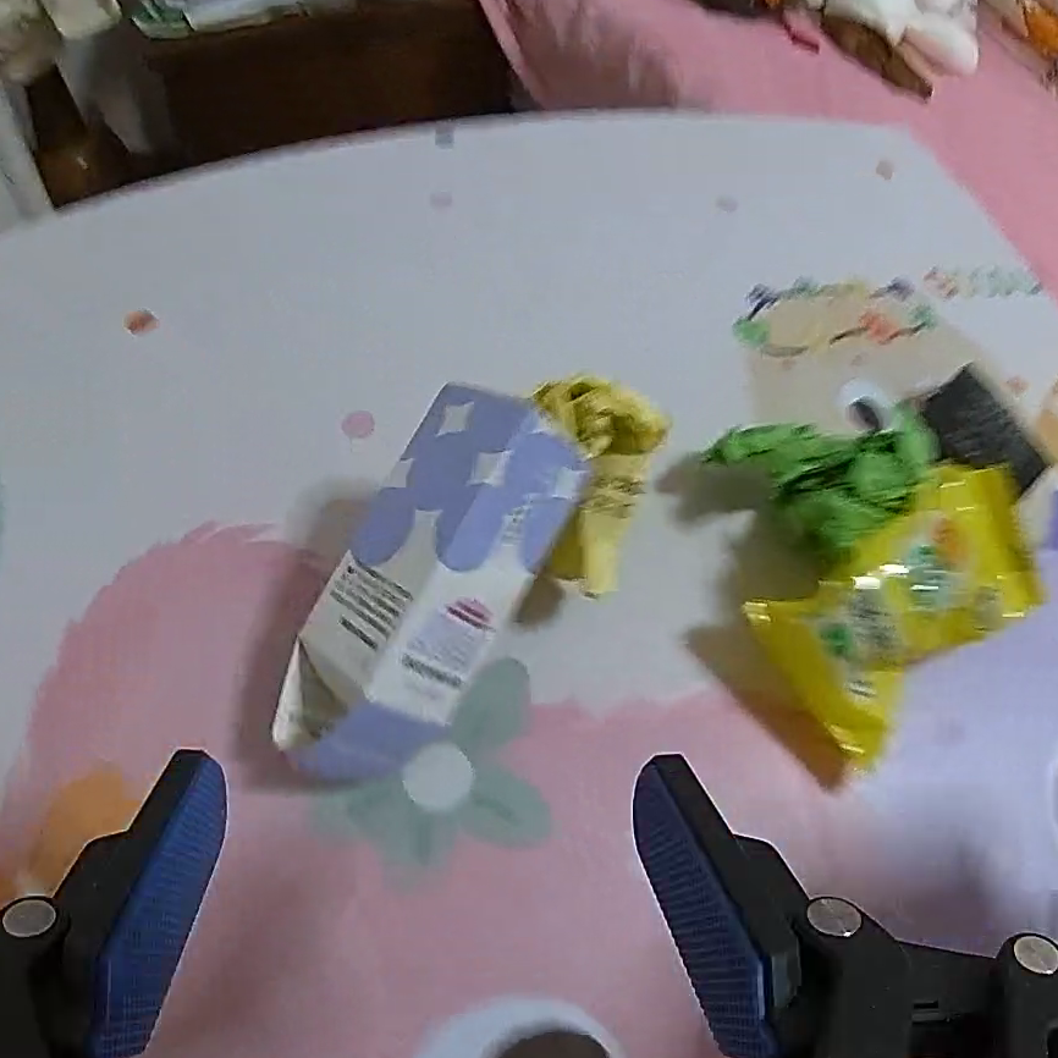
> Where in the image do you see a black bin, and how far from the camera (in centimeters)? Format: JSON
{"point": null, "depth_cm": null}
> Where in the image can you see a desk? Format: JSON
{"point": [177, 332]}
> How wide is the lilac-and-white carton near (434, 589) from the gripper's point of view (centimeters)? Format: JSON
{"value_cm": 5}
